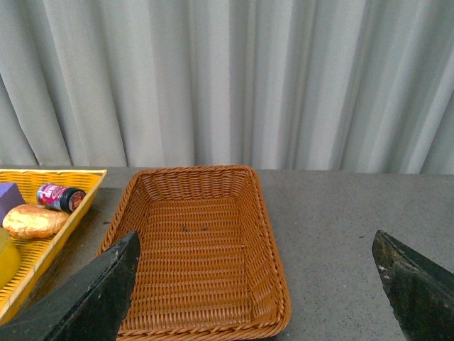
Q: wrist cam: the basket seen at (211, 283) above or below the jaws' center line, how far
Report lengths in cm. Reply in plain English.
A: The vertical component of the basket seen at (211, 283)'s offset from the gripper axis, in the wrist image, is 26 cm down.
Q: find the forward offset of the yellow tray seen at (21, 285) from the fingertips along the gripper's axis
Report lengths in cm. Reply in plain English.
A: The forward offset of the yellow tray from the gripper's fingertips along the gripper's axis is 16 cm.
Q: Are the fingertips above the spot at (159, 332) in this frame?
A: Yes.
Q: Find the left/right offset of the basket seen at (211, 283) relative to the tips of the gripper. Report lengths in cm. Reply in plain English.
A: The side-to-side move that centers the gripper on the basket seen at (211, 283) is 3 cm to the left.
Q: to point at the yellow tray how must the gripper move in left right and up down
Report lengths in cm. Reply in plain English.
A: The planar move that aligns the end effector with the yellow tray is 27 cm to the left and 23 cm down.
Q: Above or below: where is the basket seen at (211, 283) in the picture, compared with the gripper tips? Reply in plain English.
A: The basket seen at (211, 283) appears below the gripper tips in the picture.
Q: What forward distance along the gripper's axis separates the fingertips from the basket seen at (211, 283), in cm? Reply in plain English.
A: Depth-wise, along the approach, the basket seen at (211, 283) lies in front of the fingers by 19 cm.
